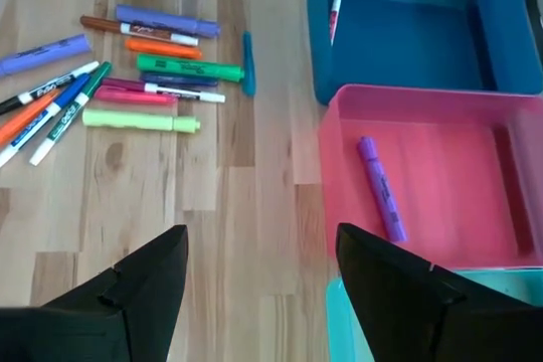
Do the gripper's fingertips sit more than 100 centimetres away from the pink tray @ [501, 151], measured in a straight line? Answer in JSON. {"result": false}
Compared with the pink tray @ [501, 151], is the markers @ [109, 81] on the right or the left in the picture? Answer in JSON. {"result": "left"}
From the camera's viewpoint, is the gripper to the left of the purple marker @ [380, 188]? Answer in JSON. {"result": true}
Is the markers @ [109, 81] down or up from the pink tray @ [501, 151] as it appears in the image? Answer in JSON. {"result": "up"}
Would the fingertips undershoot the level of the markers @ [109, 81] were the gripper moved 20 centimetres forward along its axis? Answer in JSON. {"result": true}
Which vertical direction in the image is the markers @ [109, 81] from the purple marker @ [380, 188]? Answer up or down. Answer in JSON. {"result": "up"}
